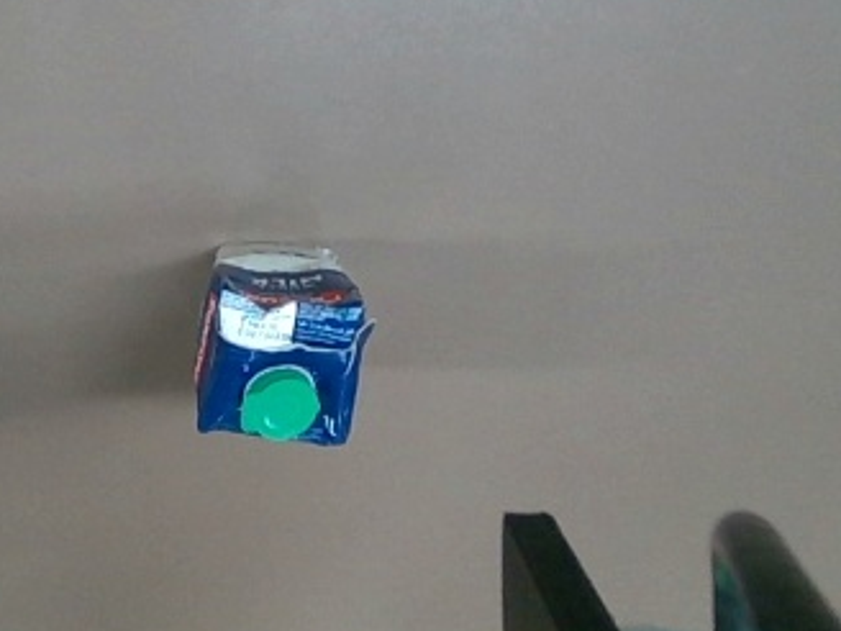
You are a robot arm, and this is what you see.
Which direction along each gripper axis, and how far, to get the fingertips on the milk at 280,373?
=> Right 16 mm, down 57 mm, forward 258 mm.
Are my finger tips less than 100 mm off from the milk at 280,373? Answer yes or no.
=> No.
